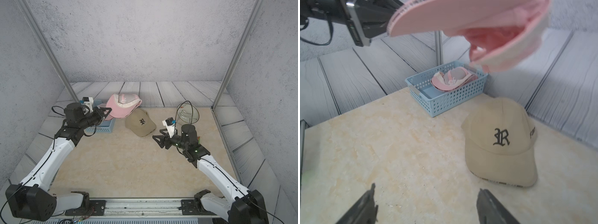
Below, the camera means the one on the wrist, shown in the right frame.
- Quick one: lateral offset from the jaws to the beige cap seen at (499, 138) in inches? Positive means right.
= +6.9
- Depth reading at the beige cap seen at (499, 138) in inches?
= 14.1
